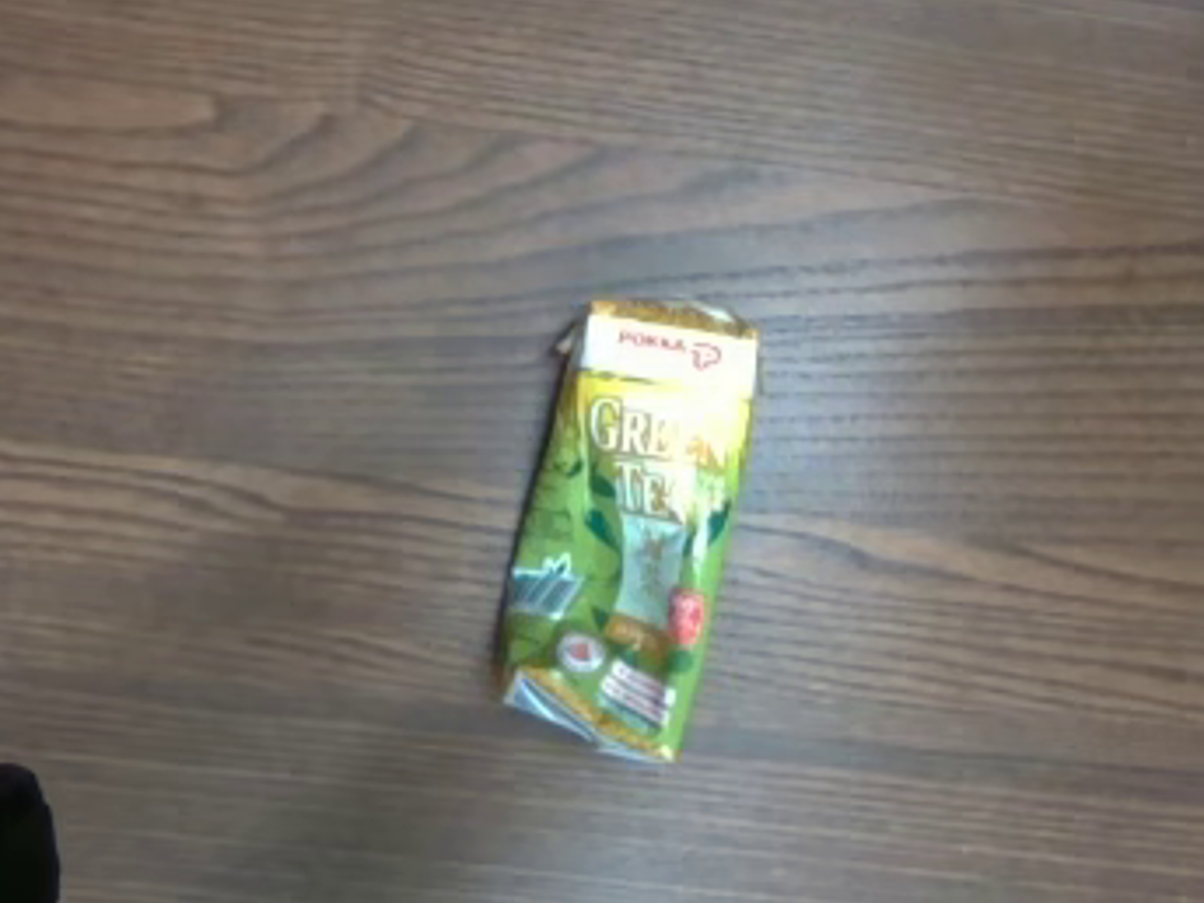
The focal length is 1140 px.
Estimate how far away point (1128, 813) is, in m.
0.391
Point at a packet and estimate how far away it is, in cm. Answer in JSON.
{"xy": [631, 512], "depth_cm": 33.9}
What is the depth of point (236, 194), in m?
0.380
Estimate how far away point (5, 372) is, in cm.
36.8
